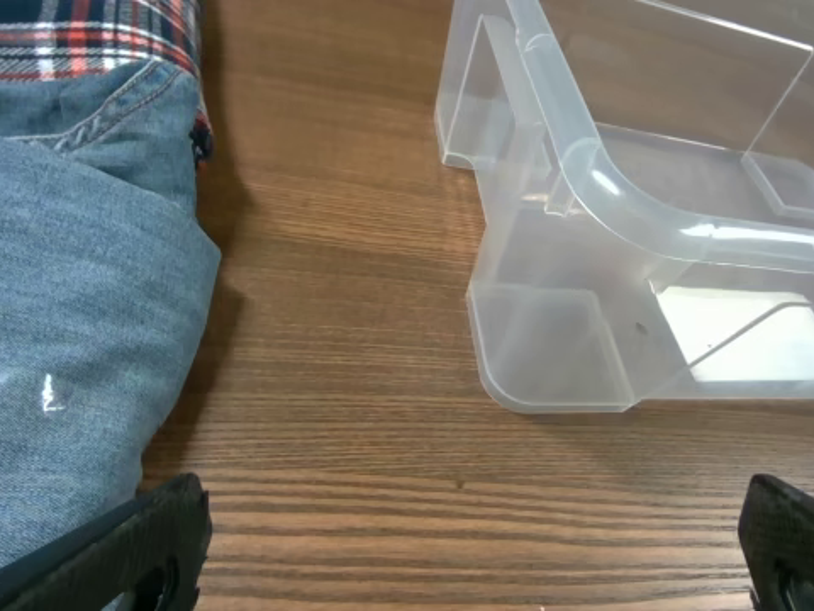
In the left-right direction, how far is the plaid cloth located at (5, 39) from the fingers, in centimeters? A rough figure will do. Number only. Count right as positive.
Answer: -20
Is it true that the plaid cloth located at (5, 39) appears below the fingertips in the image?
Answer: no
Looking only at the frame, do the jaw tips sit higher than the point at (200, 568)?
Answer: yes
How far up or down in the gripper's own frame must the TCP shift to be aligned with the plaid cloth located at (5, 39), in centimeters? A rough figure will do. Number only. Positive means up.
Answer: 7
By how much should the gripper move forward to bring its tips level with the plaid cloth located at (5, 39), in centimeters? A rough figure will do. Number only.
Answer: 18
